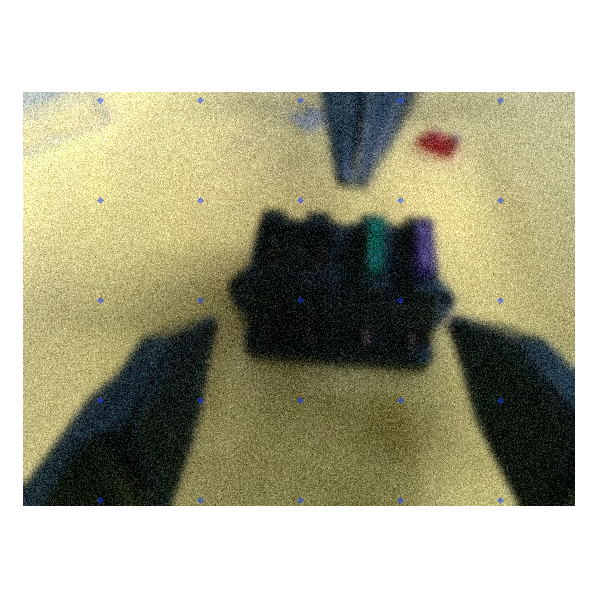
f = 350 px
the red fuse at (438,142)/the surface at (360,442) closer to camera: The surface at (360,442).
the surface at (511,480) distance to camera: 3 inches.
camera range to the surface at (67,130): 8 inches.
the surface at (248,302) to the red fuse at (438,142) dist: 5 inches.
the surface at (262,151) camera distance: 7 inches.
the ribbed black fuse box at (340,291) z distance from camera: 4 inches.
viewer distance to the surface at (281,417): 4 inches.
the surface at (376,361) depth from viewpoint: 4 inches.
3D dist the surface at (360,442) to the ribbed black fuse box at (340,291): 2 inches.
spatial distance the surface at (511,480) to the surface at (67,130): 10 inches.
